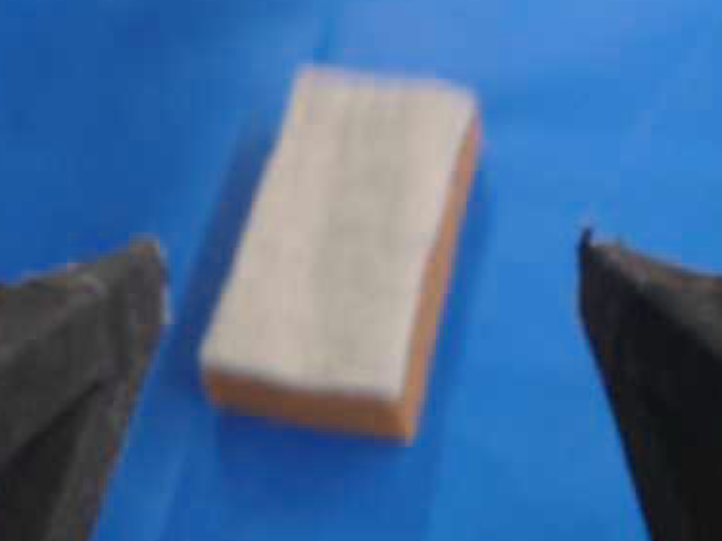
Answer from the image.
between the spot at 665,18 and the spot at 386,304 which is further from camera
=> spot at 665,18
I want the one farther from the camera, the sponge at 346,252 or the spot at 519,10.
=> spot at 519,10
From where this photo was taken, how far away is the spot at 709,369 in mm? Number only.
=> 115
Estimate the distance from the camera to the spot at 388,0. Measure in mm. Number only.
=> 424
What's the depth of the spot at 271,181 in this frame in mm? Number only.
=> 355
